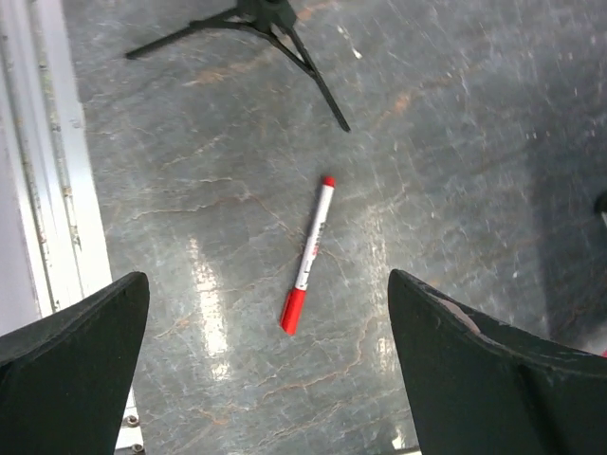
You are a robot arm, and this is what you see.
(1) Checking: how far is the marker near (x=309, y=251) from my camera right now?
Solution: 35.8 centimeters
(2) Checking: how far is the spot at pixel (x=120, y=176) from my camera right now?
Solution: 32.5 centimeters
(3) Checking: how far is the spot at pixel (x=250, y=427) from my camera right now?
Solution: 37.8 centimeters
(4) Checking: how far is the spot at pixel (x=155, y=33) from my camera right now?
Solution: 31.6 centimeters
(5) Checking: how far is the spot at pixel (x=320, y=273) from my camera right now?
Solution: 37.2 centimeters
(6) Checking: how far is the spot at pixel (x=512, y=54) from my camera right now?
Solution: 38.1 centimeters
